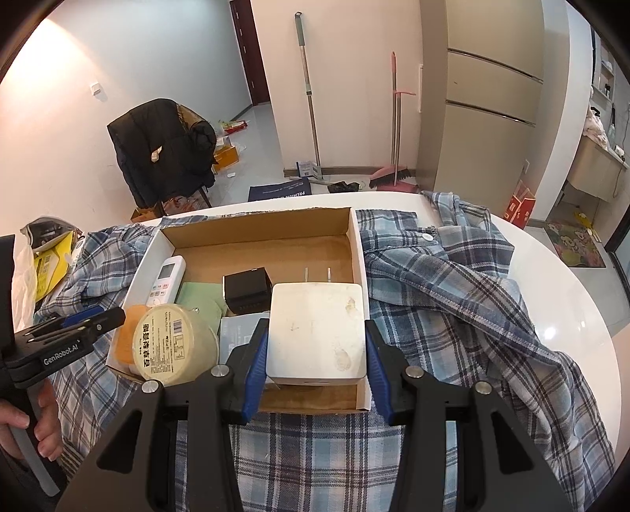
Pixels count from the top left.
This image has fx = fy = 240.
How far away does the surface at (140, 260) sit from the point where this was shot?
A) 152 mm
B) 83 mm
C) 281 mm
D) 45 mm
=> C) 281 mm
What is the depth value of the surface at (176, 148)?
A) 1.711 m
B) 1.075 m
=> B) 1.075 m
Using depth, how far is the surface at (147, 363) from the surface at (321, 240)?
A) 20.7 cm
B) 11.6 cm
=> A) 20.7 cm
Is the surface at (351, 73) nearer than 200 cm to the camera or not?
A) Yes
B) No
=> A) Yes
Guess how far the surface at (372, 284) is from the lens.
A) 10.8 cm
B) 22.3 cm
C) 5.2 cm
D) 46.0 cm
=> B) 22.3 cm
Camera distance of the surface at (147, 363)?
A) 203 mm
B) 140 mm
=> B) 140 mm
